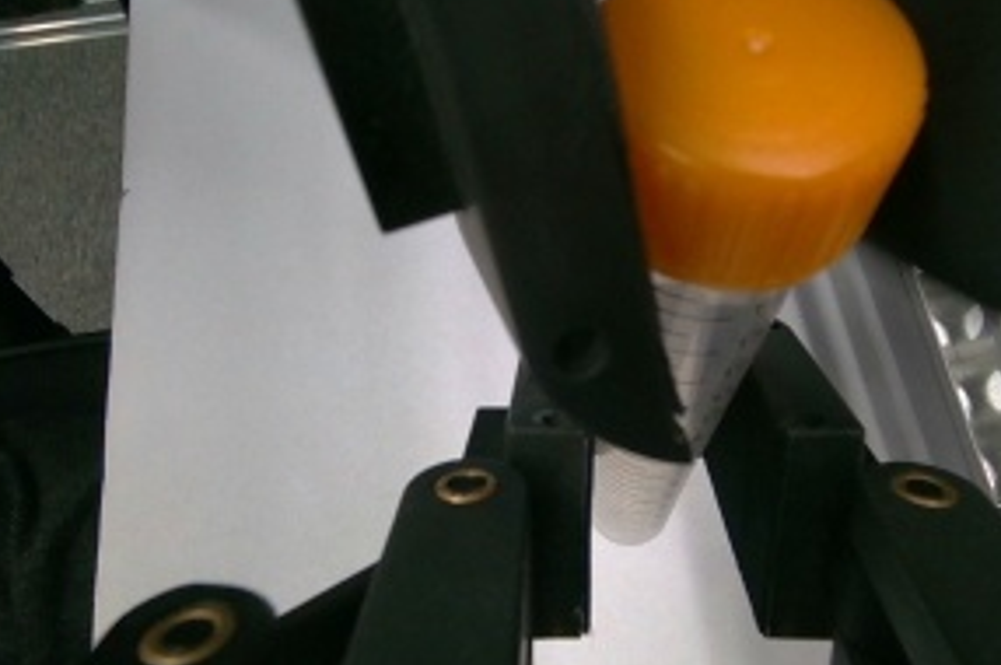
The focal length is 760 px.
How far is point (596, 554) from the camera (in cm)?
19.4
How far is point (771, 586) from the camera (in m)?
0.075
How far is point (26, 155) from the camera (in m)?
1.066
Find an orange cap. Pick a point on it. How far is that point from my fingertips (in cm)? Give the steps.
Where the fingertips would meet: pixel (633, 366), depth ≈ 11.2 cm
Orange cap: pixel (768, 54), depth ≈ 3.8 cm
Forward = object depth - fingertip depth = 3.8 - 11.2 = -7.4 cm
Right of the fingertips ≈ 0.1 cm
Down from the fingertips ≈ -2.1 cm
Straight-line distance = √(forward² + right² + down²) = √((-7.4)² + 0.1² + (-2.1)²) = 7.7 cm
